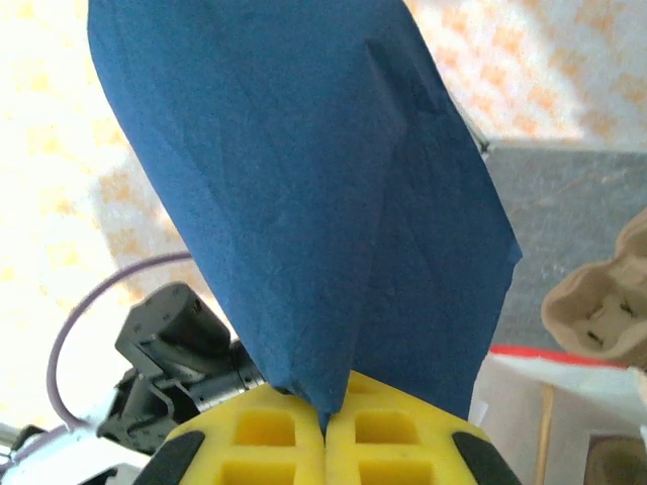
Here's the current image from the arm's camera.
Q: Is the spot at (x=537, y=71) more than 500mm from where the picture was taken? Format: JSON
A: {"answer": true}
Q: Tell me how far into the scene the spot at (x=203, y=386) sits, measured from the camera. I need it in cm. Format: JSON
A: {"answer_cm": 32}
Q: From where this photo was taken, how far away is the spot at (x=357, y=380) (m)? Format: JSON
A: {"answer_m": 0.08}
